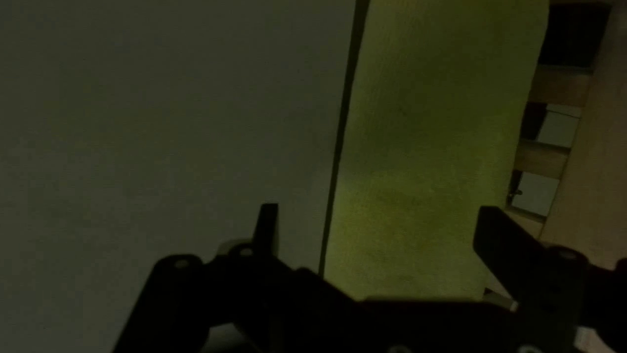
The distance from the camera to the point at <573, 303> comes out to nine centimetres.
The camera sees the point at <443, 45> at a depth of sixteen centimetres.
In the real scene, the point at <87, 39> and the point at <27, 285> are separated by nine centimetres, point to point.
